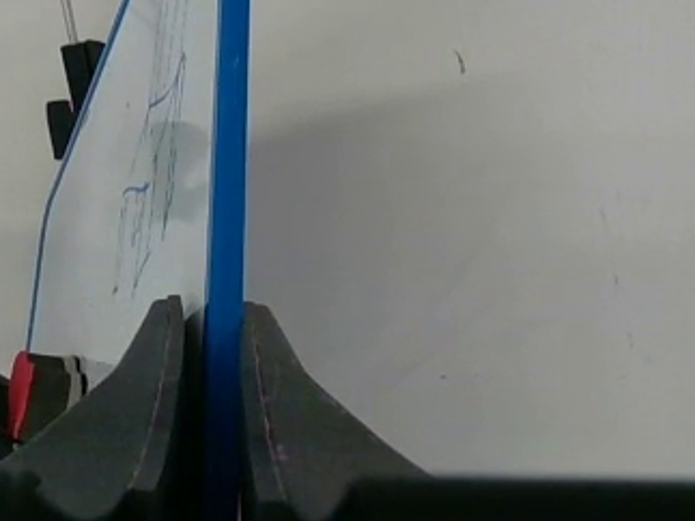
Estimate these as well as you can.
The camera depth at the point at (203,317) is 12.6 centimetres.
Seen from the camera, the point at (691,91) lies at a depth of 35.4 centimetres.
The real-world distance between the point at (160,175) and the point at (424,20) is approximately 24.7 centimetres.
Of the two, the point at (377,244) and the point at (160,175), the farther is the point at (377,244).
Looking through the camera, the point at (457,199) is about 36.7 centimetres away.
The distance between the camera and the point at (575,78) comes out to 37.2 centimetres.
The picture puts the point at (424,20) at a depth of 41.0 centimetres.
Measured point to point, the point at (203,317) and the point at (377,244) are 24.7 centimetres apart.
